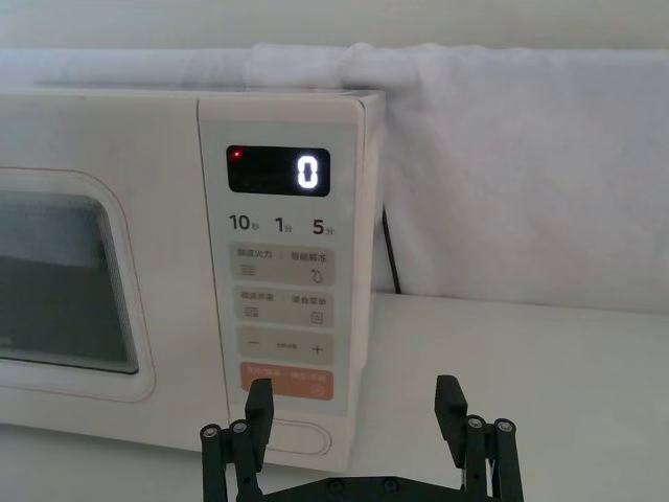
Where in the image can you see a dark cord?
[389,252]

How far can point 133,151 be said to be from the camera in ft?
0.69

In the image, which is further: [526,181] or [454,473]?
[526,181]

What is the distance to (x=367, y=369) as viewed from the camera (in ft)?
1.32

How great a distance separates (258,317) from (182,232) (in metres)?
0.06

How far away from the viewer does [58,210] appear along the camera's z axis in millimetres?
235

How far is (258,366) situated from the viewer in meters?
0.25

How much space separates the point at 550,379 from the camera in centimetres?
39.4

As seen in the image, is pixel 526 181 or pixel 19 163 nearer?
pixel 19 163

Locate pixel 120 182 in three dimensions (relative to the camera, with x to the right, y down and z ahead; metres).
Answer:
(-0.114, -0.038, 0.220)

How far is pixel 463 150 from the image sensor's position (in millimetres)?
459

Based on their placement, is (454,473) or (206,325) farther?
(454,473)

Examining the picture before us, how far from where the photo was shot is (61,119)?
0.691 feet

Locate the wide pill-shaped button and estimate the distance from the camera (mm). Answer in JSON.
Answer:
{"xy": [296, 436], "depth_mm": 269}

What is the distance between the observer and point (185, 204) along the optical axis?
0.717ft

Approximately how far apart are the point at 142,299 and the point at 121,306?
0.02m

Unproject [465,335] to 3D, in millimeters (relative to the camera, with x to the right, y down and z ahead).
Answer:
(147, 91, 458)

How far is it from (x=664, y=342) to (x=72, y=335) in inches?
22.45

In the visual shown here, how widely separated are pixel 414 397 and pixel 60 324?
284 millimetres
